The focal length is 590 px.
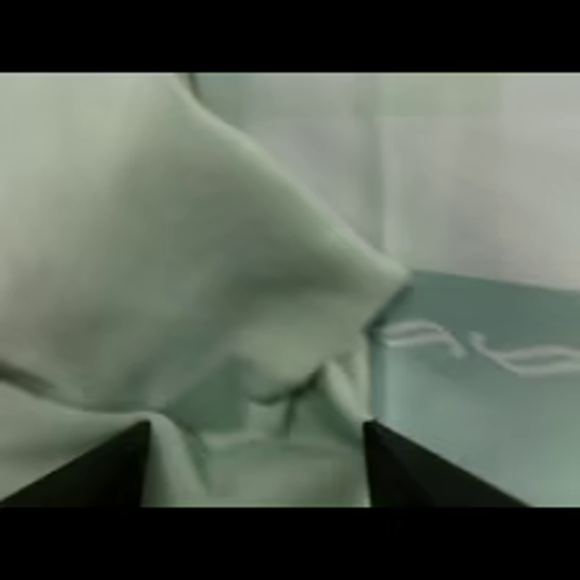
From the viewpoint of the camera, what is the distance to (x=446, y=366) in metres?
0.17

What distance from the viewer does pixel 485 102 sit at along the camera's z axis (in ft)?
0.47

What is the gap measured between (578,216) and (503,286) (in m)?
0.02

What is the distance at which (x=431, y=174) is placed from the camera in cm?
15.7

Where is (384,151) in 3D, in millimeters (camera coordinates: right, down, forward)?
(36, -47, 163)

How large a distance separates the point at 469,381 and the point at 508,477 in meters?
0.03

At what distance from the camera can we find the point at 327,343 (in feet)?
0.59

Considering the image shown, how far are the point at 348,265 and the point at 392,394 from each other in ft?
0.14

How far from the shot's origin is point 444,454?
0.18 metres

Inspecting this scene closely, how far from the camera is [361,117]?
0.540 ft

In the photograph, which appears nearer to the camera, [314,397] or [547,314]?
[547,314]

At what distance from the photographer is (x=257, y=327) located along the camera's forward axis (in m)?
0.18

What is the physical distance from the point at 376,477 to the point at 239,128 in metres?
0.12

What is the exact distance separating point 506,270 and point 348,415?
0.06 meters

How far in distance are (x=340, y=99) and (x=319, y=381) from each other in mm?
83

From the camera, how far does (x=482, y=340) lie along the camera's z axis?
0.526 feet

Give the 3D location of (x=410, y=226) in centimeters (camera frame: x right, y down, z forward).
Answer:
(4.4, -2.7, 16.5)

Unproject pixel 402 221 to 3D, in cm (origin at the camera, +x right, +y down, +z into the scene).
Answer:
(4.2, -2.8, 16.6)

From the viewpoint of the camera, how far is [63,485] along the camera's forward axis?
140 mm

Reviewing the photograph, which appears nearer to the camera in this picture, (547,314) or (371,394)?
(547,314)

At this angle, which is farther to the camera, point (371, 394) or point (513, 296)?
point (371, 394)
